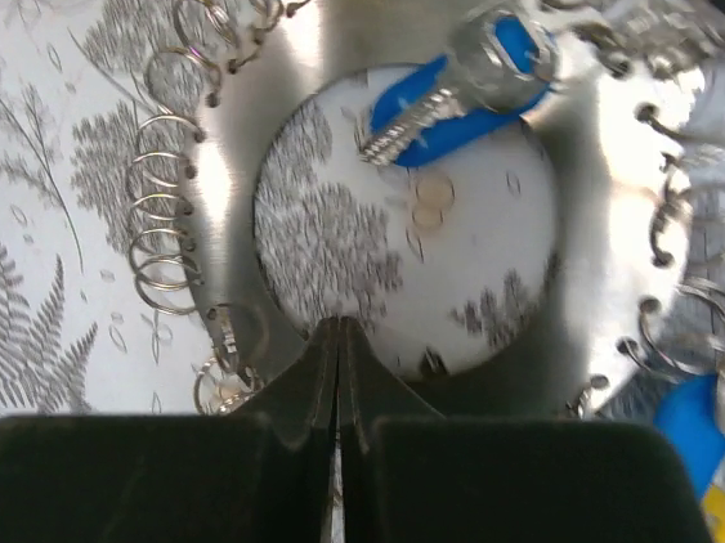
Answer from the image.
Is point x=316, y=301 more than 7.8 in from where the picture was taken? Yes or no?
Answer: No
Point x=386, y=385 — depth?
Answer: Around 9.4 cm
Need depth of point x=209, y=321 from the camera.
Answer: Around 16.7 cm
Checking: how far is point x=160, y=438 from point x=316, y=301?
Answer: Around 12.2 cm
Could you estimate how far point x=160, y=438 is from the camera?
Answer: Around 3.3 cm
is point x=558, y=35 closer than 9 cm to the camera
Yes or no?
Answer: No
